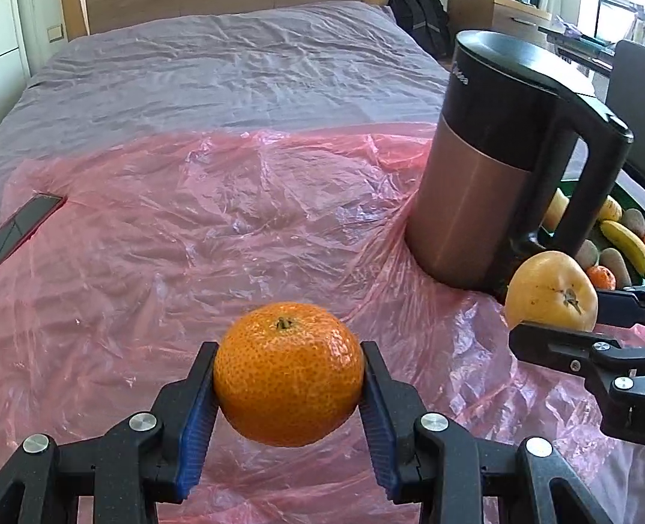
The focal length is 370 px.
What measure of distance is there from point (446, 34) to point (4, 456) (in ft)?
6.895

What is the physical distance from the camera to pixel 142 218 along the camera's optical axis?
1.233ft

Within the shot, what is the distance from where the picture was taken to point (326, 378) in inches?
3.70

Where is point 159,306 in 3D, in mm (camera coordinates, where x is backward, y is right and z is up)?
(-305, -145, -40)

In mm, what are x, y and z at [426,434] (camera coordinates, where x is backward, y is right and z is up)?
(-73, 23, -38)

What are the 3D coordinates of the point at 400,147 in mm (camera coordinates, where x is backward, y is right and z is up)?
(-492, 112, 158)

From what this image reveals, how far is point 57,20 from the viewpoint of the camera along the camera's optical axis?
110.1 cm

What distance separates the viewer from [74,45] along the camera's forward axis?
101.4 cm

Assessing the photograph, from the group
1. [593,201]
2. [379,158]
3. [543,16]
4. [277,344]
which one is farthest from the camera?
[543,16]

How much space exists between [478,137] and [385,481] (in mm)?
265

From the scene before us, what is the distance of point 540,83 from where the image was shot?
202mm

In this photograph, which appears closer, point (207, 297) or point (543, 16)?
point (207, 297)

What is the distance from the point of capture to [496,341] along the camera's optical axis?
287 mm

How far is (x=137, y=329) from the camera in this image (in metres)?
0.282

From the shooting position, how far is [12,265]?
0.317 metres

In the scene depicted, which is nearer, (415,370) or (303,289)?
(415,370)

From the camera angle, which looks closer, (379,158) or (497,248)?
(497,248)

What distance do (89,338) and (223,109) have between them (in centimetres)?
50.0

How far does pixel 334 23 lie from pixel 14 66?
1413 millimetres

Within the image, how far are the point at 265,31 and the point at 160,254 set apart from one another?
111.8cm

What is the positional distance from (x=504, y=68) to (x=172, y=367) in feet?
1.088

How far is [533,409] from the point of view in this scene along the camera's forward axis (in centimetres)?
24.1

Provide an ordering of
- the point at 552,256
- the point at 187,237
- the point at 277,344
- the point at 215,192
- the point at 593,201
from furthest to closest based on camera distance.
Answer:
the point at 215,192, the point at 187,237, the point at 593,201, the point at 552,256, the point at 277,344
